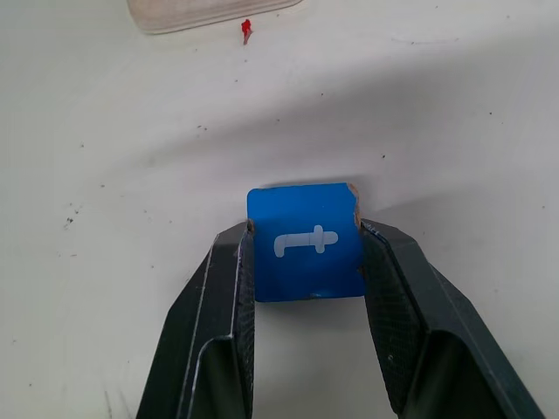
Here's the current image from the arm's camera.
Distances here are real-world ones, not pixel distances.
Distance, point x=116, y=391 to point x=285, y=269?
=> ~5.8 cm
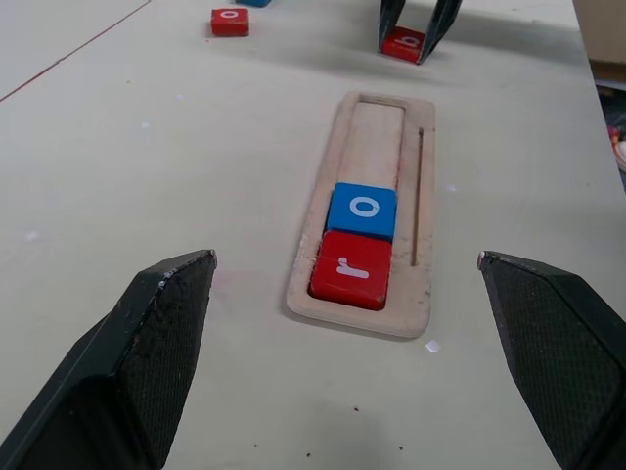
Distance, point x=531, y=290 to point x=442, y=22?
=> ~26.3 cm
